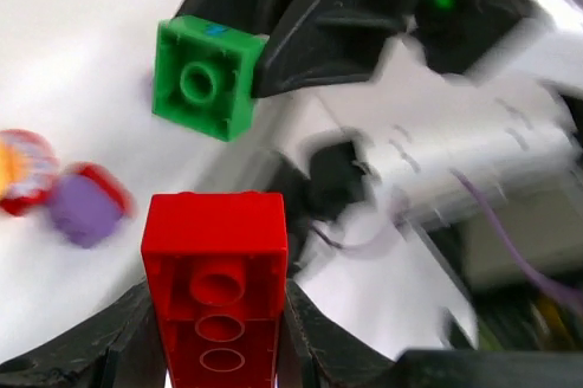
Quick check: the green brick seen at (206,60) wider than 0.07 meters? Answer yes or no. no
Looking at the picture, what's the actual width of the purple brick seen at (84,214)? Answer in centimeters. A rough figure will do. 6 centimeters
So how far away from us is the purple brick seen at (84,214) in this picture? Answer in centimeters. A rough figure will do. 38 centimeters
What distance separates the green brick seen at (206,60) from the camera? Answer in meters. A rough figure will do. 0.15 meters
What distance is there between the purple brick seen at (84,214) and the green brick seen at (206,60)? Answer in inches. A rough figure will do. 10 inches
